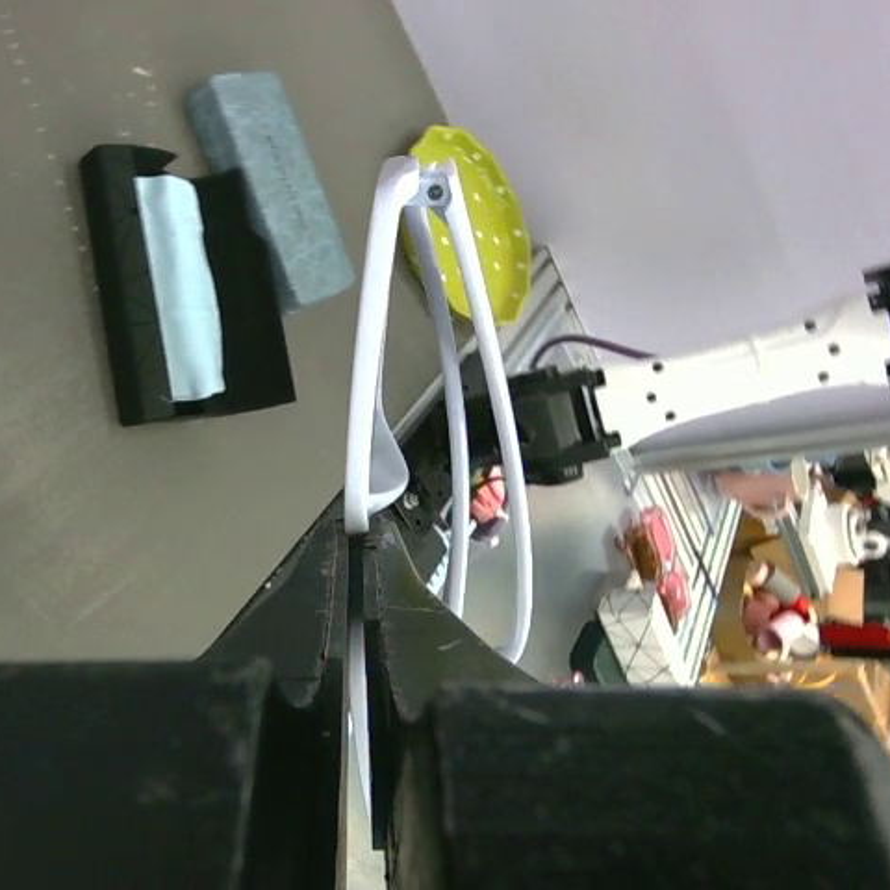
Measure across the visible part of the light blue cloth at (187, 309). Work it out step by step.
Physical span ≈ 14.1 cm
Edge pixels: (164, 177), (203, 396)
Apparent span = sqrt((203 - 164)^2 + (396 - 177)^2) = 222 px
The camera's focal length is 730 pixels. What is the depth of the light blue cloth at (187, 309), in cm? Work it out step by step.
Depth = focal length * physical span / apparent span = 730 * 14.1 / 222 = 46.4 cm
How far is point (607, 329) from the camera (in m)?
0.86
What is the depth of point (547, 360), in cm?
79.0
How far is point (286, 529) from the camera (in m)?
0.50
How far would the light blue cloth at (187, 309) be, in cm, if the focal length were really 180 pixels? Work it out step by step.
Depth = focal length * physical span / apparent span = 180 * 14.1 / 222 = 11.4 cm
